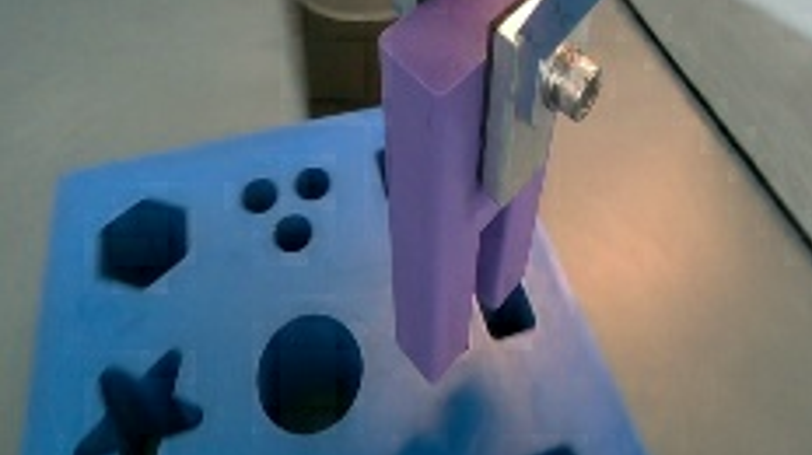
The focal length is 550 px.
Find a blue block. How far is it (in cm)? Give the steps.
Location: (229, 425)
Edge pixels: (33, 398), (617, 398)
Size in pixels = 617 − 33 = 584 px
True size ≈ 23.3 cm
Distance from the camera = focal length × true size ÷ size in pixels = 550 × 23.3 ÷ 584 = 21.9 cm
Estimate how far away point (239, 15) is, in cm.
43.0
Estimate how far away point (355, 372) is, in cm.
24.8
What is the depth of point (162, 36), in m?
0.411
